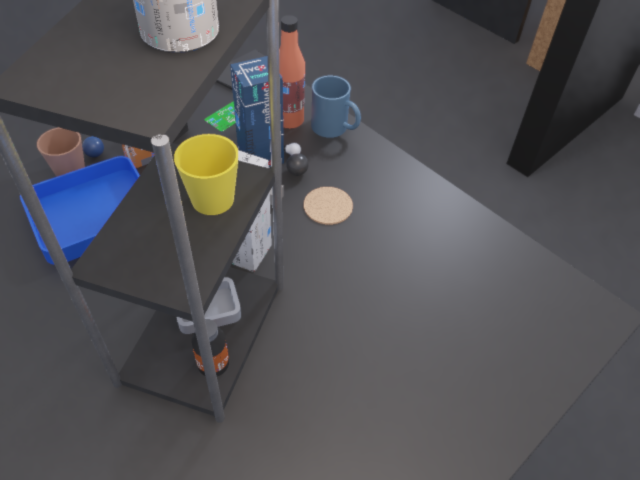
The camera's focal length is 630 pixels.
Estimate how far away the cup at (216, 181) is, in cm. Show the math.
True span ≈ 9.5 cm
Opposite edges: (197, 136), (228, 208)
Span in pixels = √((228 - 197)² + (208 - 136)²) = 78 px
Distance from the camera = focal length · true span / span in pixels = 630 · 9.5 / 78 = 76.7 cm
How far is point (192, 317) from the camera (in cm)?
68.7
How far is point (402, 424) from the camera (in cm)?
90.9
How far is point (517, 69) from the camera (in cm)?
276.9
